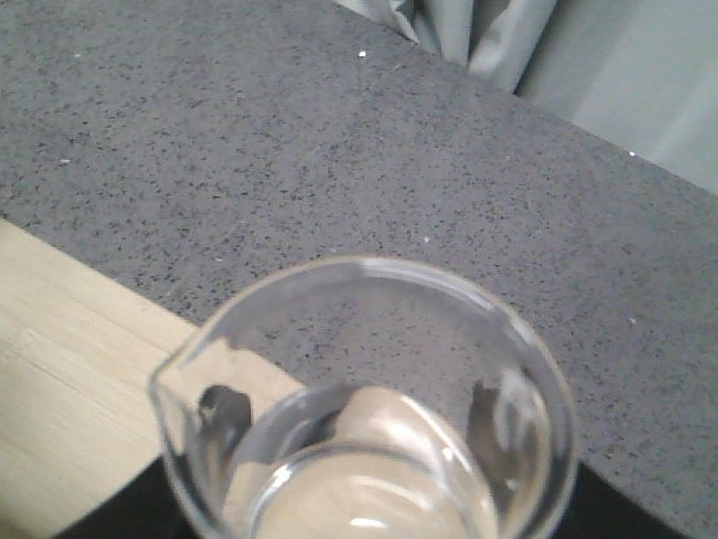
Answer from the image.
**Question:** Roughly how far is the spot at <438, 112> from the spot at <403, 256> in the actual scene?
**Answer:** 6 in

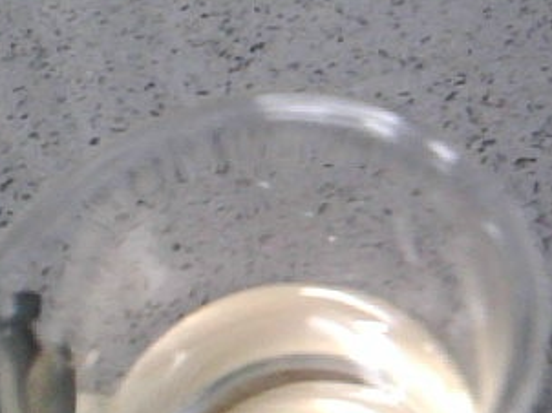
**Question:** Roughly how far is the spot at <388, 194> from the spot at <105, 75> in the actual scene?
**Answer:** 3 in

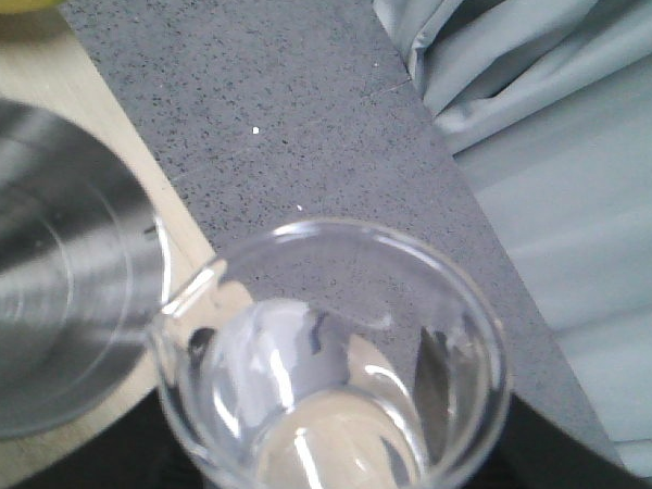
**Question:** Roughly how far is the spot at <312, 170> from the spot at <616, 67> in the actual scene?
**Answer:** 10 in

